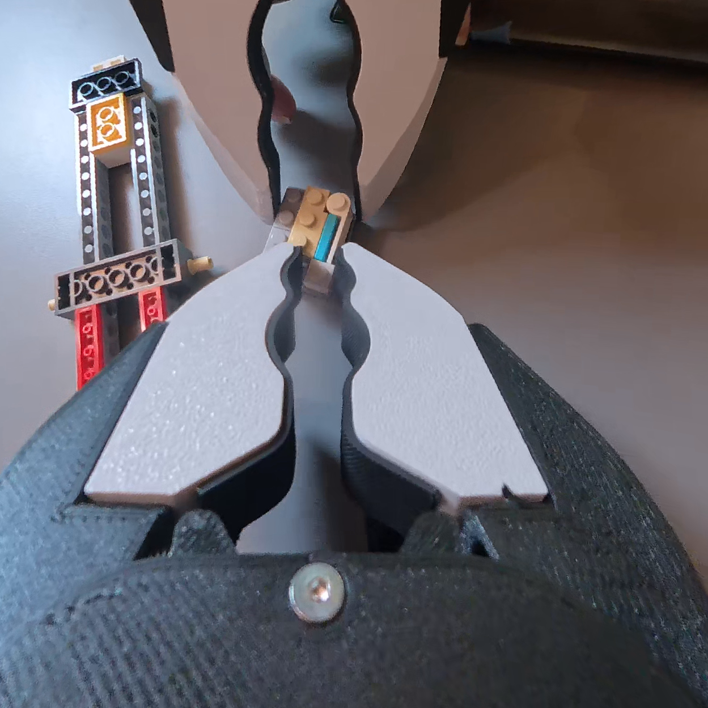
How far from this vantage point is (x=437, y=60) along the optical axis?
11.3 cm

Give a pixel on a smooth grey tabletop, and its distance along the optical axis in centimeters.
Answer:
[601,266], 15.0 centimeters

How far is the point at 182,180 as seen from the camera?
0.172 meters

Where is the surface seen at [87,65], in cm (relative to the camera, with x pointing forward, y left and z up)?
(18.7, 12.7, 13.7)

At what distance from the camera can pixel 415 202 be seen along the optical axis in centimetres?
16.0

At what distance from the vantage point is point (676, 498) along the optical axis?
14.0 cm

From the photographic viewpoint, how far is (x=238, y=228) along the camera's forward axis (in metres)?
0.166

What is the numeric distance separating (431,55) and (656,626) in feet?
0.402

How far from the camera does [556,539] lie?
66mm

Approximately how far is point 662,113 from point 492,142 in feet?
0.185

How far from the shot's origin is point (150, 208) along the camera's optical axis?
16.5cm

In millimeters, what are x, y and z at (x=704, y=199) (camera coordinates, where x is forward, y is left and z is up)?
(149, -112, 52)

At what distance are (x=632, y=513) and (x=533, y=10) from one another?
0.561 ft

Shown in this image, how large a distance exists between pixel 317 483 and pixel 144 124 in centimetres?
15.0

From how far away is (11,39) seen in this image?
0.195 meters
